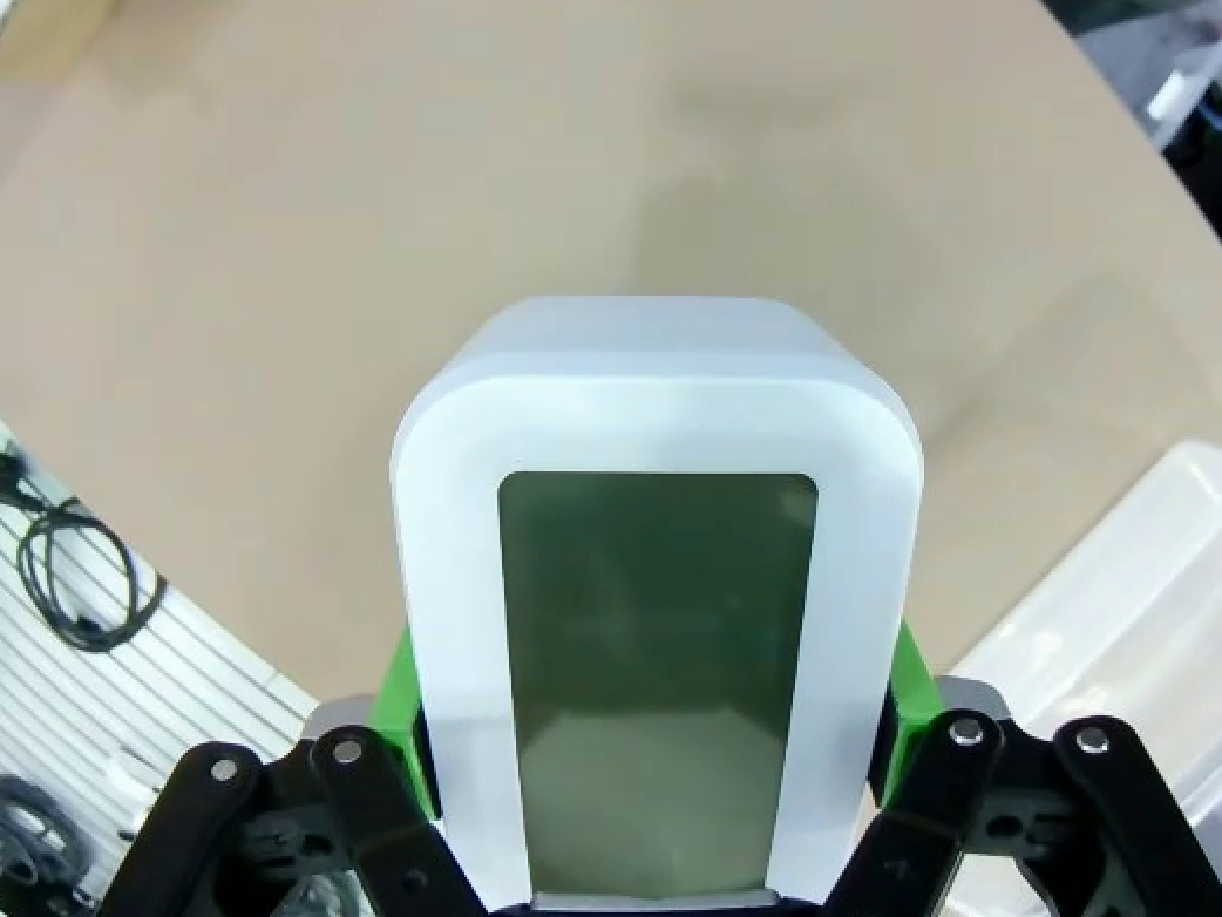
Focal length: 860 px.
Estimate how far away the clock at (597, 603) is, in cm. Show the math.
True size ≈ 6.3 cm
Endpoints: (406, 603), (901, 603)
Size in pixels = 901 - 406 = 495 px
Depth = focal length × true size / size in pixels = 860 × 6.3 / 495 = 10.9 cm
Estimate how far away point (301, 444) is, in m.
0.45
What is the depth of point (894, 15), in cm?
40.5
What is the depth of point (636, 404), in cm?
9.6
